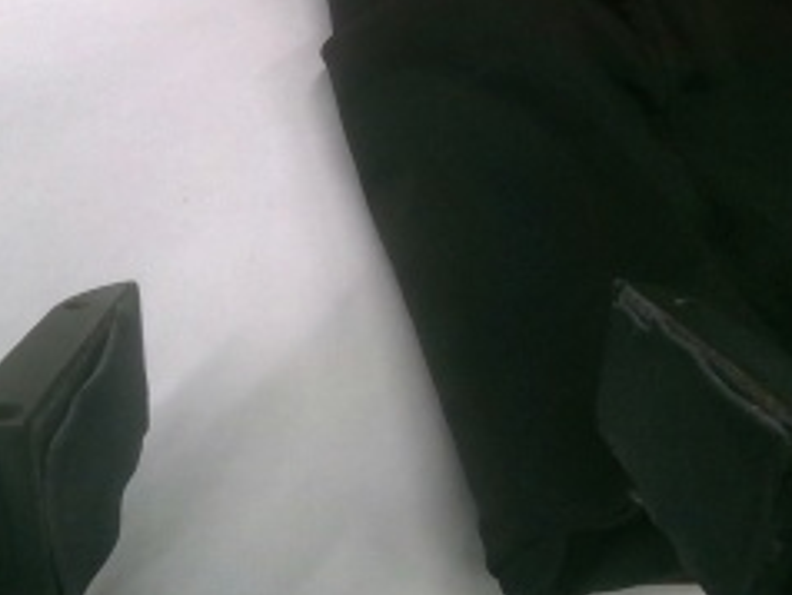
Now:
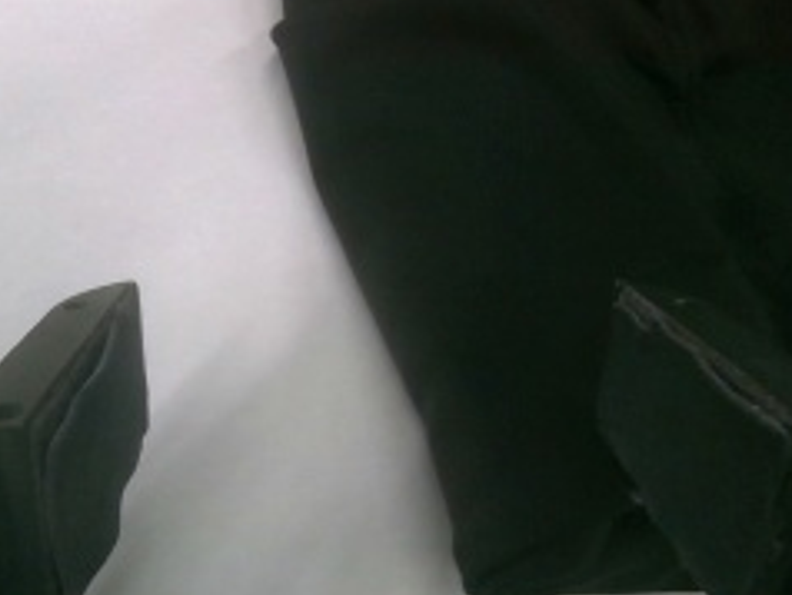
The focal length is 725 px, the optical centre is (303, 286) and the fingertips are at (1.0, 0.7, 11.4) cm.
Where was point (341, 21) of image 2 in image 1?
[368, 30]
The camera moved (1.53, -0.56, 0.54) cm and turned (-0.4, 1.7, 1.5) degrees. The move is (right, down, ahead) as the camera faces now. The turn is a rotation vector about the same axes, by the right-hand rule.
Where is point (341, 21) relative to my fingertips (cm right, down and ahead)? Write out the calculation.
Match in image 1: (368, 30)
Lens distortion: small
Corrected for the turn = (368, 30) rotated by (0.4, -1.7, -1.5) degrees = (340, 23)
Shift in y = 23 - 21 = 2 px, too small to triangulate
Estimated depth ≈ 15.8 cm
Right of the camera = (x - centre x) × depth / focal length = (341 - 303) × 15.8 / 725 = 0.8 cm
Down from the camera = (y - centre y) × depth / focal length = (21 - 286) × 15.8 / 725 = -5.8 cm
From the fingertips = (right, down, depth) - fingertips = (0.8, -5.8, 15.8) - (1.0, 0.7, 11.4) = (-0.2, -6.5, 4.4) cm
Between the fingers? no
